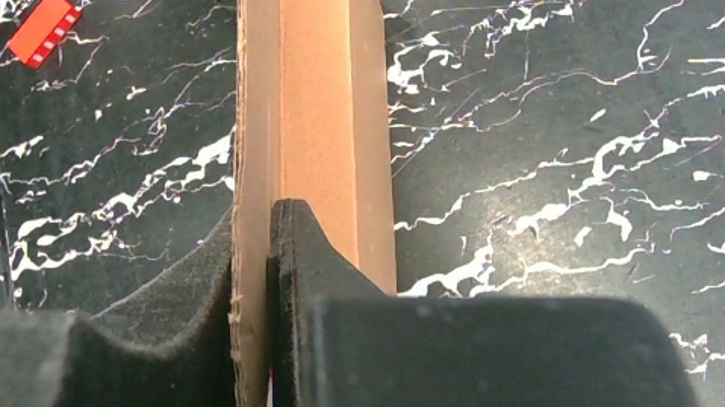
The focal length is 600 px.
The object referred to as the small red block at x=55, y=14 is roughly 5.9 cm long.
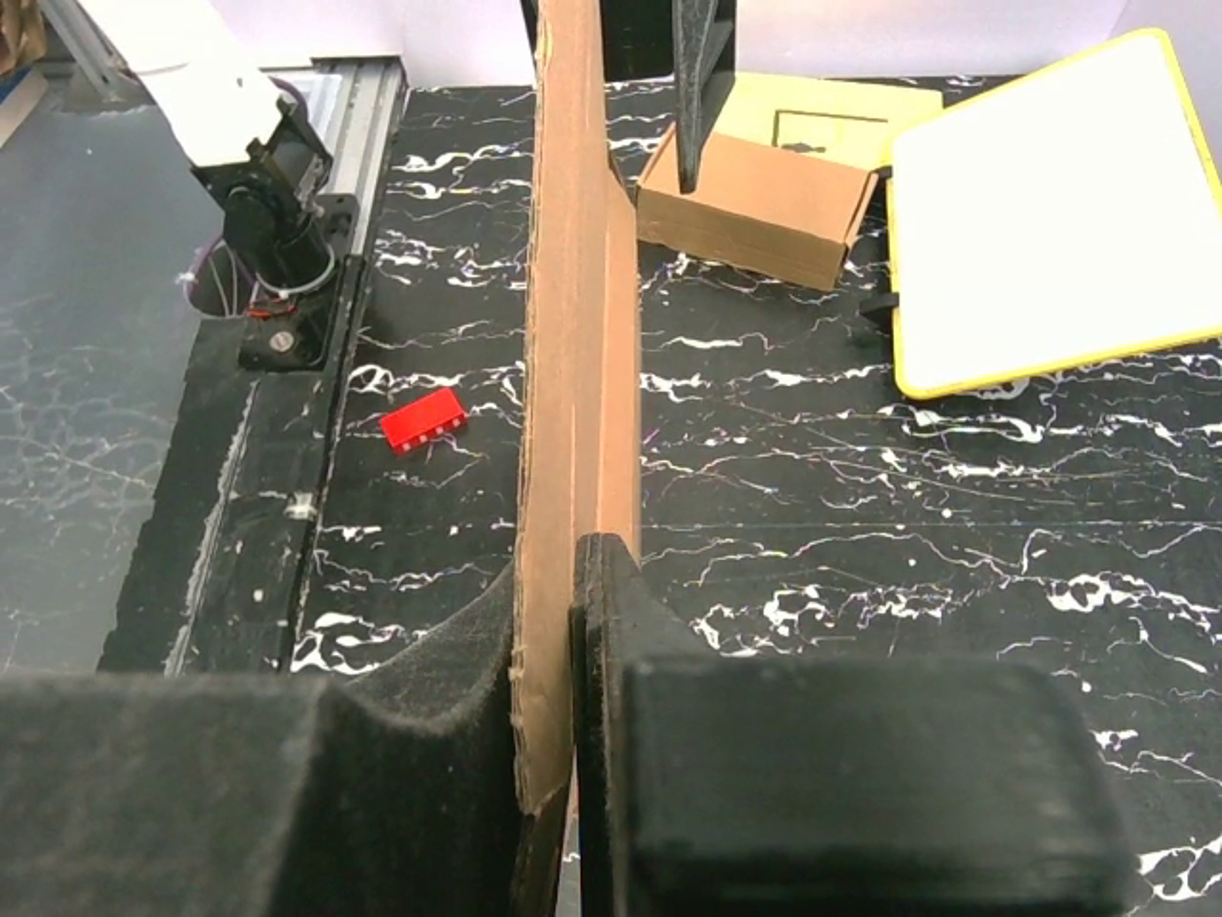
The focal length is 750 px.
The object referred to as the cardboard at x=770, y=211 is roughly 17.9 cm long.
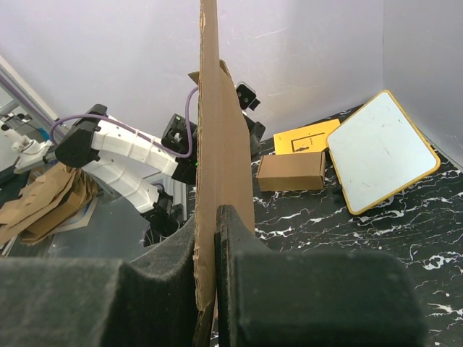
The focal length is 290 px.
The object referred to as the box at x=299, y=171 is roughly 18.3 cm long.
